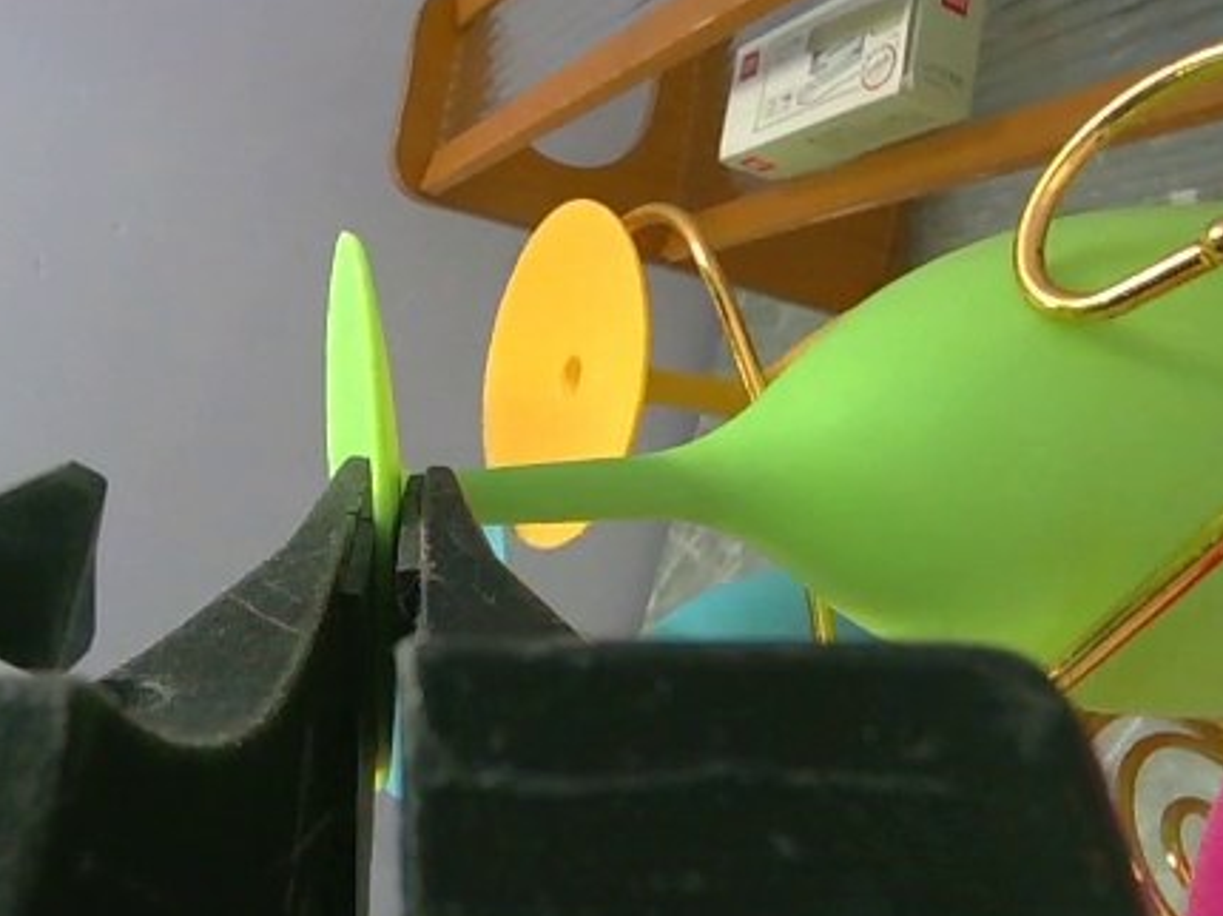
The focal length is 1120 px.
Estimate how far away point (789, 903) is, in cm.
3.0
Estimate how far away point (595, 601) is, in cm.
81.7
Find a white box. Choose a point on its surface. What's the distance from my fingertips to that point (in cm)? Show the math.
Where the fingertips would meet: pixel (424, 474), depth ≈ 14.9 cm
White box: pixel (871, 69), depth ≈ 40.4 cm
Ahead = object depth - fingertip depth = 40.4 - 14.9 = 25.5 cm
Right of the fingertips ≈ 15.7 cm
Down from the fingertips ≈ -11.8 cm
Total distance = √(ahead² + right² + down²) = √(25.5² + 15.7² + (-11.8)²) = 32.2 cm
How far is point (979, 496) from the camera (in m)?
0.15
